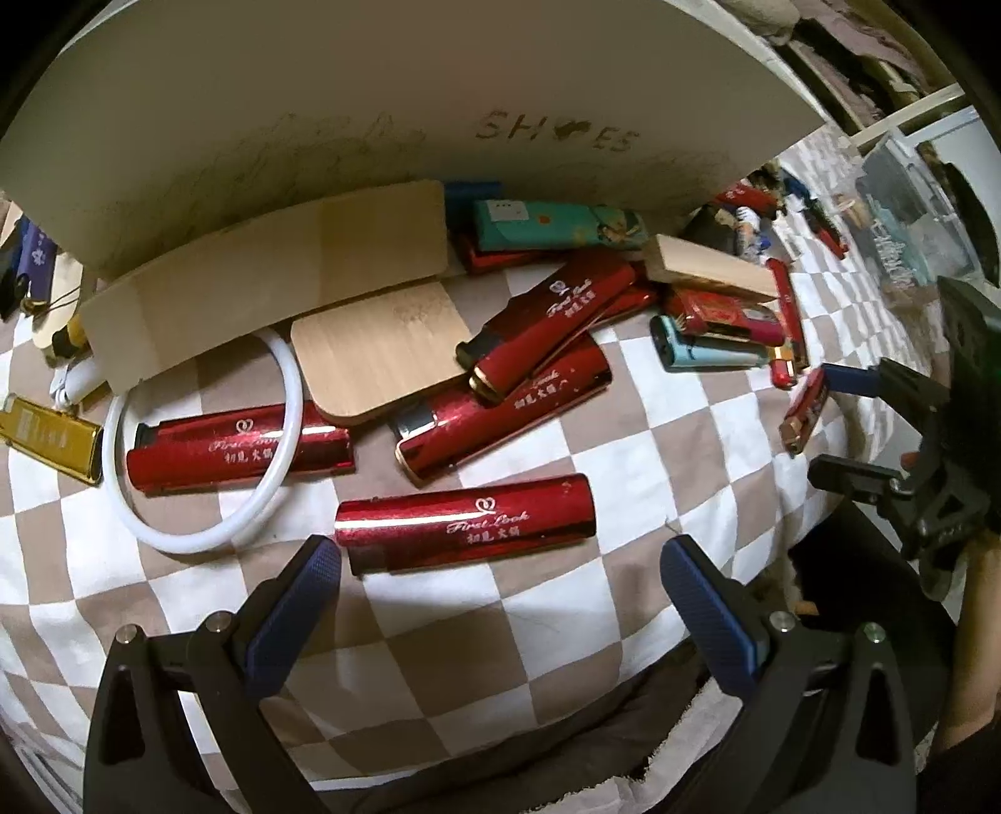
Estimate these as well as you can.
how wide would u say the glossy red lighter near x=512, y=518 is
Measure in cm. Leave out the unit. 2.1
